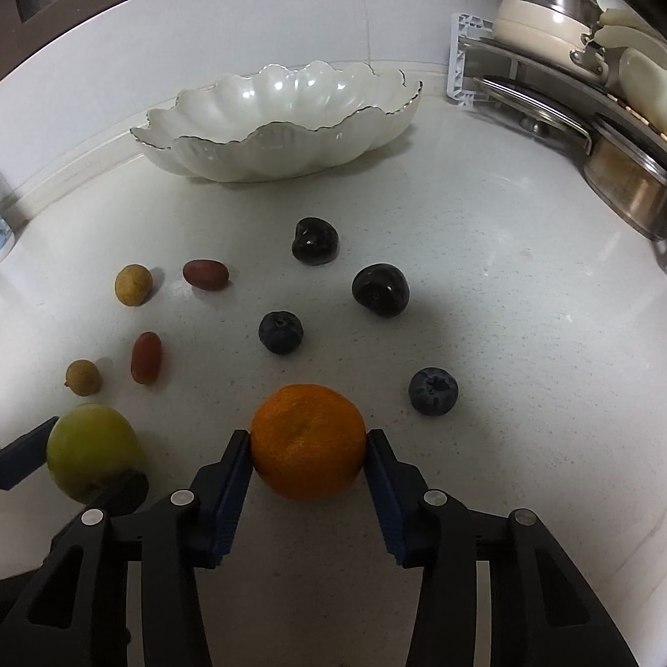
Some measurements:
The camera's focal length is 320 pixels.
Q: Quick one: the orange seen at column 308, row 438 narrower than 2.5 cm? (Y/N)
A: N
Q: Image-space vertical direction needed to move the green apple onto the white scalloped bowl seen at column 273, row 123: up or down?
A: up
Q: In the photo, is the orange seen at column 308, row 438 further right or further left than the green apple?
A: right
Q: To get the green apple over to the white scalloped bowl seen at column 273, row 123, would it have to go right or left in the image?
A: right
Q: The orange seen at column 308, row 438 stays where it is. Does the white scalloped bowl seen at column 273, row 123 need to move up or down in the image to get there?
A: down
